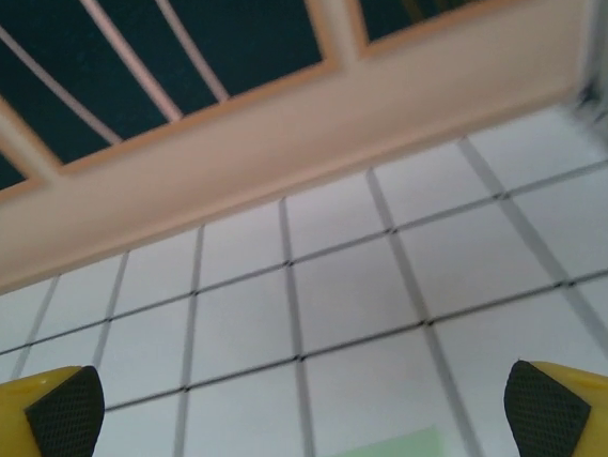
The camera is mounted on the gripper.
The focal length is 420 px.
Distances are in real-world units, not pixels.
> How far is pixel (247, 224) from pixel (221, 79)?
151 mm
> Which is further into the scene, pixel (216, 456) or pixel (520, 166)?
pixel (520, 166)
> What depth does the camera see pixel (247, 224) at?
462 mm
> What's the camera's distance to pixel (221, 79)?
416 mm
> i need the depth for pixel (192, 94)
422 mm
